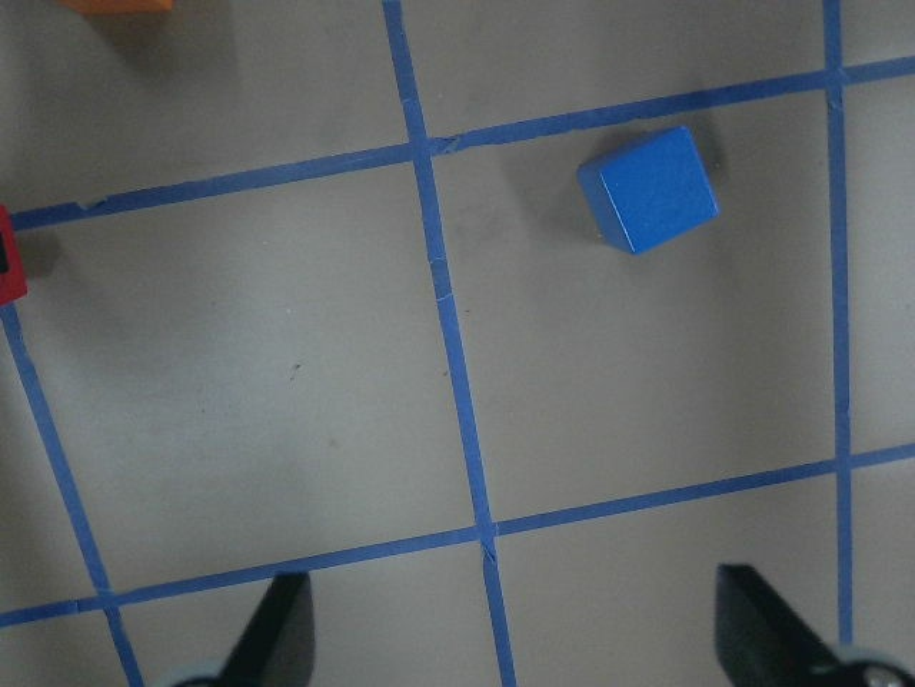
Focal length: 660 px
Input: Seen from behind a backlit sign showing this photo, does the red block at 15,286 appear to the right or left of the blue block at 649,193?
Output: right
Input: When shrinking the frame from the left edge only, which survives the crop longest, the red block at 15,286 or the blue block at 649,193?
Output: the blue block
